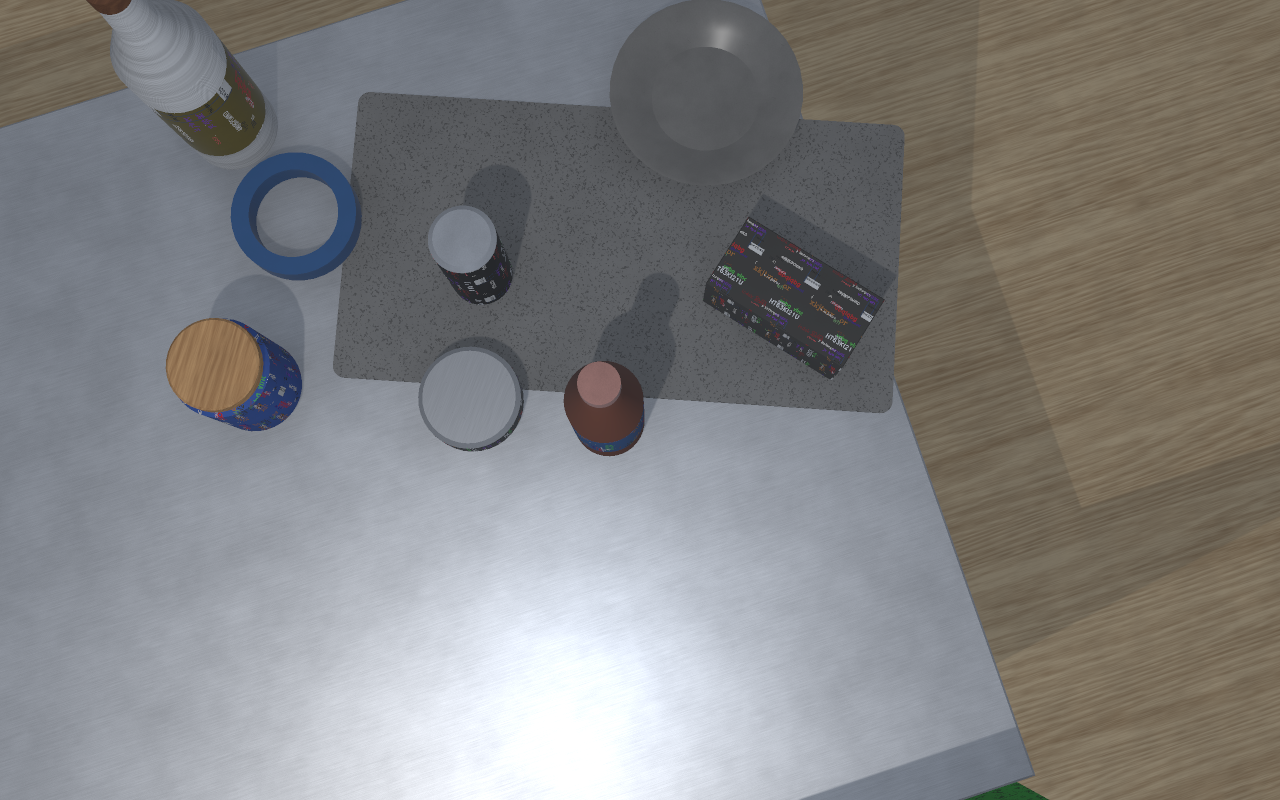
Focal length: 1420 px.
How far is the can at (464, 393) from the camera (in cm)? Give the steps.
Physical size ≈ 8.7 cm
Edges: (433, 362), (507, 436)
Size in the image = sqrt((507 - 433)^2 + (436 - 362)^2) = 105 px
Depth = focal length * physical size / size in the image = 1420 * 8.7 / 105 = 117.7 cm
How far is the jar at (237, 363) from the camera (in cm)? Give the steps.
Physical size ≈ 7.6 cm
Edges: (217, 420), (250, 328)
Size in the image = sqrt((250 - 217)^2 + (420 - 328)^2) = 98 px
Depth = focal length * physical size / size in the image = 1420 * 7.6 / 98 = 110.1 cm
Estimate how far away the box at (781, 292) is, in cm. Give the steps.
Physical size ≈ 12.7 cm
Edges: (723, 256), (858, 340)
Size in the image = sqrt((858 - 723)^2 + (340 - 256)^2) = 159 px
Depth = focal length * physical size / size in the image = 1420 * 12.7 / 159 = 113.4 cm
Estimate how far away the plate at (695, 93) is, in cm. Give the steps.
Physical size ≈ 16.4 cm
Edges: (610, 93), (802, 93)
Size in the image = 802 - 610 = 192 px
Depth = focal length * physical size / size in the image = 1420 * 16.4 / 192 = 121.3 cm
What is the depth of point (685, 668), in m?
1.173
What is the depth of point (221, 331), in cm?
108.2
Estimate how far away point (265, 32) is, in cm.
218.7
